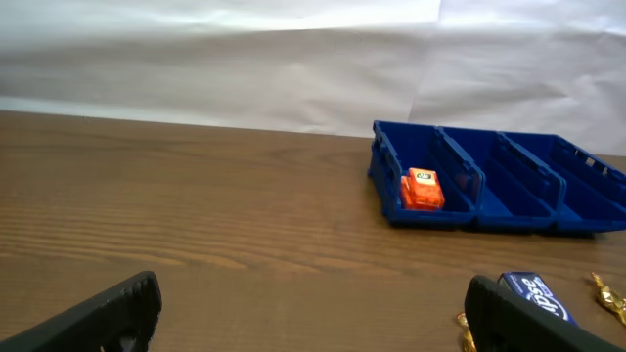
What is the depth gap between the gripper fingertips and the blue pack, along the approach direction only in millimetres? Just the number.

164

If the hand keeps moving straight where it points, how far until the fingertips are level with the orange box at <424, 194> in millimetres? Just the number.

275

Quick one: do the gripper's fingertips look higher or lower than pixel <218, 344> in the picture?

higher

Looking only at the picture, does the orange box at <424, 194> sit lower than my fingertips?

no

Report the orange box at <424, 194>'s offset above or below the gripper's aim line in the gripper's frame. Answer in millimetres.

down: 118

